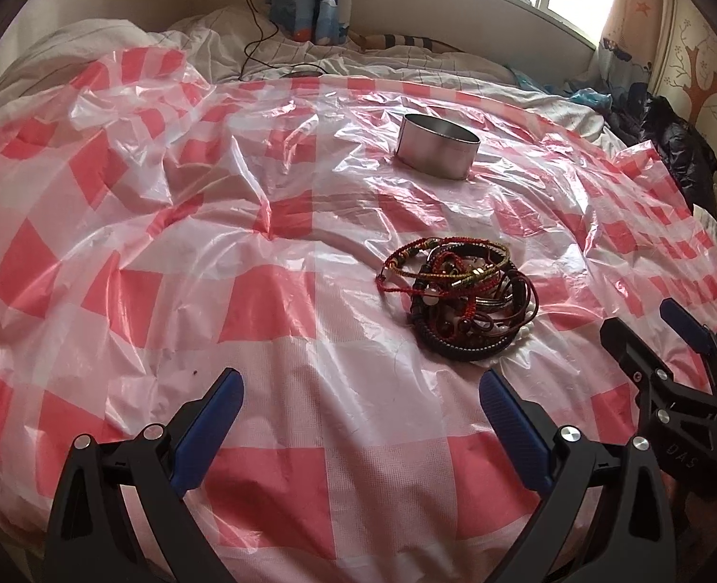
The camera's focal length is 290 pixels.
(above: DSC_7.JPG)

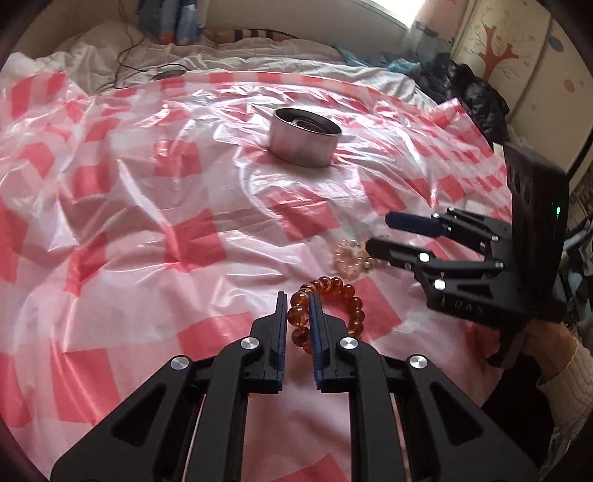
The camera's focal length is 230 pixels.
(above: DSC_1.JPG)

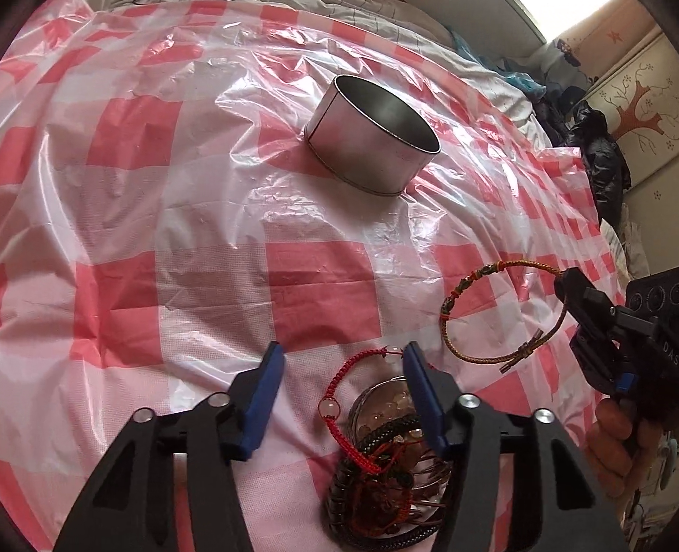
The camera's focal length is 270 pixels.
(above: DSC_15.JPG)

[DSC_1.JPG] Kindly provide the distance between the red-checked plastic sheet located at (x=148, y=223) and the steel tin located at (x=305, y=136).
The distance from the red-checked plastic sheet located at (x=148, y=223) to the steel tin located at (x=305, y=136) is 19.5 cm.
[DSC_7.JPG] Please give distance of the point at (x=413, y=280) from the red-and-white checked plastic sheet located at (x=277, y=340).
Taking depth into account, the point at (x=413, y=280) and the red-and-white checked plastic sheet located at (x=277, y=340) are 9.7 cm apart.
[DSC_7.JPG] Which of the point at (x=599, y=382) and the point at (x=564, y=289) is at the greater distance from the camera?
Between the point at (x=599, y=382) and the point at (x=564, y=289), the greater distance from the camera belongs to the point at (x=564, y=289).
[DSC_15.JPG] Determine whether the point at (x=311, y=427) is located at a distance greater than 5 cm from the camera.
Yes.
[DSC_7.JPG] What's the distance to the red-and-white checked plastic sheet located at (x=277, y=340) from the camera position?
The picture puts the red-and-white checked plastic sheet located at (x=277, y=340) at a depth of 14.2 cm.
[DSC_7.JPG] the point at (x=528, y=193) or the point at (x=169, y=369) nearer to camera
Depth-wise, of the point at (x=528, y=193) and the point at (x=169, y=369), the nearer is the point at (x=169, y=369).
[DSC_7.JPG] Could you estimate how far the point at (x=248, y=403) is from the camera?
In camera coordinates, the point at (x=248, y=403) has a depth of 12.0 cm.
